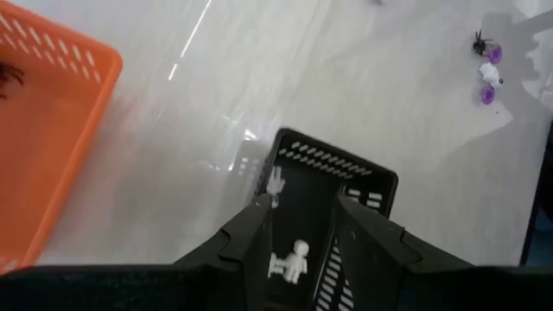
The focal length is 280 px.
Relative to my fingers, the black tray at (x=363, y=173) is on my right.
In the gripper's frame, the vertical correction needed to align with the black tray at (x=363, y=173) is 4 centimeters down.
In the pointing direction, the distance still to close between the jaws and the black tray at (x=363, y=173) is 12 centimeters.
